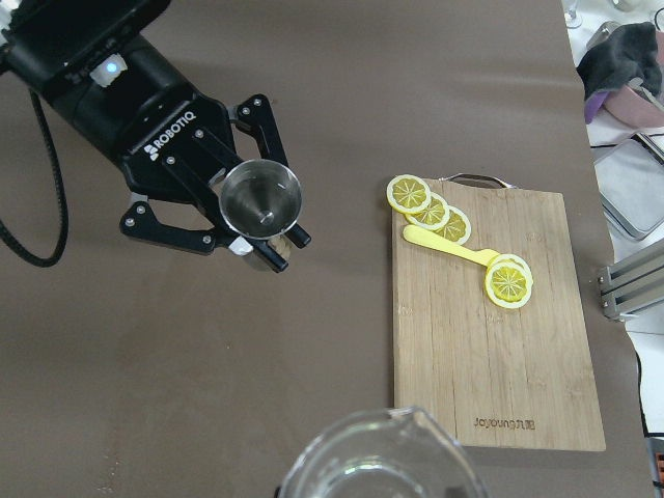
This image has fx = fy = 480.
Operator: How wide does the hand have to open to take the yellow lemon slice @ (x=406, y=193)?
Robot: 0.056 m
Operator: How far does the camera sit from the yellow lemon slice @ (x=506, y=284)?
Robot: 0.580 m
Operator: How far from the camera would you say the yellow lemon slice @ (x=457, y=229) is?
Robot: 0.605 m
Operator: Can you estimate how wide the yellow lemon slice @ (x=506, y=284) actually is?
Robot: 0.058 m
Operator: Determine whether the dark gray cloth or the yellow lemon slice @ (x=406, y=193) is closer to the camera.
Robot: the yellow lemon slice
